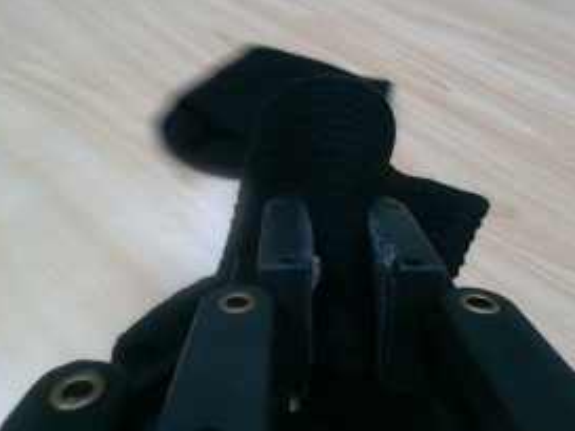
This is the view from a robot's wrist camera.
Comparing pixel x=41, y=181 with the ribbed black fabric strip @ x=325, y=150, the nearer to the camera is the ribbed black fabric strip @ x=325, y=150.
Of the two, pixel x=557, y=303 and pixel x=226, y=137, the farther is pixel x=226, y=137.
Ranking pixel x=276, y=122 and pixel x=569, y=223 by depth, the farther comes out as pixel x=569, y=223.
